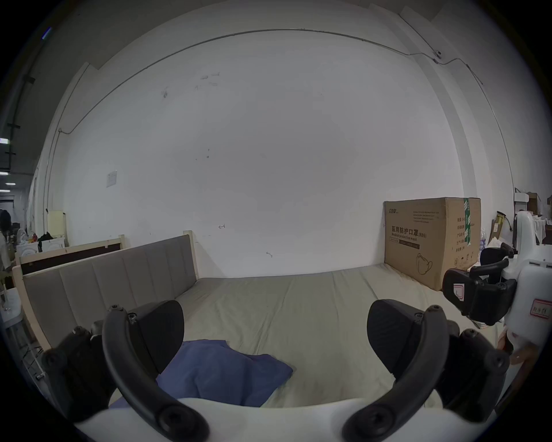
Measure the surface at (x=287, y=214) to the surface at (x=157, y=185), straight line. ~1.130 m
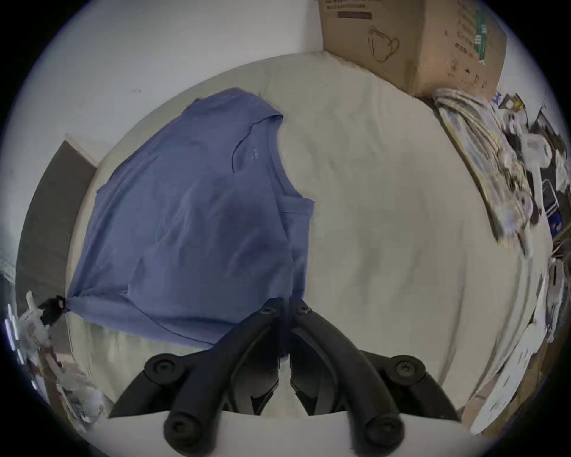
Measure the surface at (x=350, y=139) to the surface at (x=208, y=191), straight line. ~0.212 m
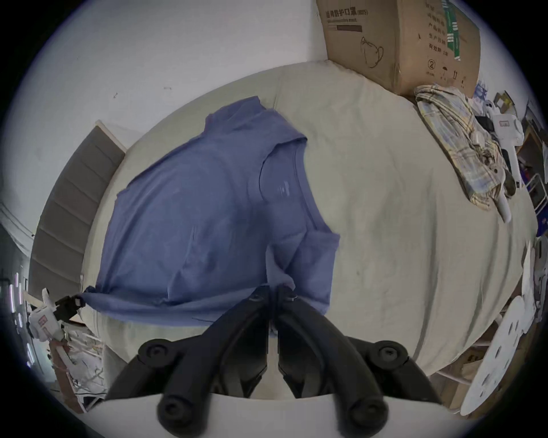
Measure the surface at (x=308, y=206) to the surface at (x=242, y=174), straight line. ~0.121 m
